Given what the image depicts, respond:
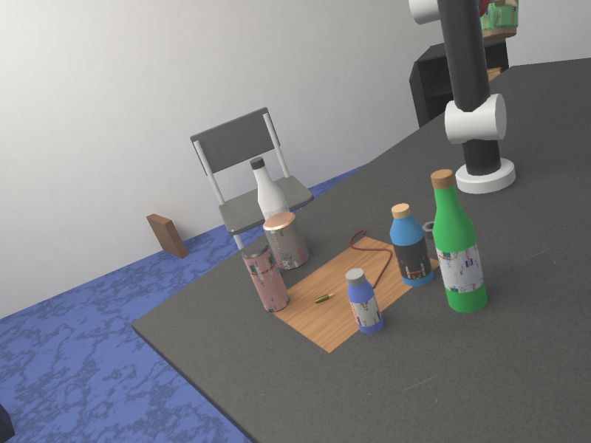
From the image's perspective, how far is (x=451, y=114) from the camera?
1.027 metres

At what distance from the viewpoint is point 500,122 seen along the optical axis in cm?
100.6

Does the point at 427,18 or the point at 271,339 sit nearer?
the point at 271,339

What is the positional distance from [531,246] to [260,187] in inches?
21.78

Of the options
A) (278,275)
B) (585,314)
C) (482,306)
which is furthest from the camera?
(278,275)

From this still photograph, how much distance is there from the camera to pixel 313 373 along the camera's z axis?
740mm

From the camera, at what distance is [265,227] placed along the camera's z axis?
3.316 ft

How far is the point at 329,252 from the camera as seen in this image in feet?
3.447

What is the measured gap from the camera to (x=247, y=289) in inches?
40.51

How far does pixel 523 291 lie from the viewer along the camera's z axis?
2.465 ft

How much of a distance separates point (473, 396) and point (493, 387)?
0.029 m

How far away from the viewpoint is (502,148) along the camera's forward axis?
1.233m

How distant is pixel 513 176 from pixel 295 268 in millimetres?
524

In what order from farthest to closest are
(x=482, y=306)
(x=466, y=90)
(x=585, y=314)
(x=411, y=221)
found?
1. (x=466, y=90)
2. (x=411, y=221)
3. (x=482, y=306)
4. (x=585, y=314)

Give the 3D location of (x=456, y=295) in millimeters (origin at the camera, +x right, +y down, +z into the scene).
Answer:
(252, 116, 743)

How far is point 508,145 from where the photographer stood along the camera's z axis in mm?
1237

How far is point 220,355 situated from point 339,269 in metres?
0.295

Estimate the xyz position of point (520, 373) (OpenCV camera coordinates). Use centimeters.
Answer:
(29.4, 20.0, 62.0)

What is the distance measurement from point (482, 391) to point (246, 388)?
356 millimetres

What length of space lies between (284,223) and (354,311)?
290 millimetres

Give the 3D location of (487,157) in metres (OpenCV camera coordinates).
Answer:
(0.423, -0.140, 1.040)

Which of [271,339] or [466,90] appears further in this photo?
[466,90]

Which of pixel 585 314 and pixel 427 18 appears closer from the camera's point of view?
pixel 585 314
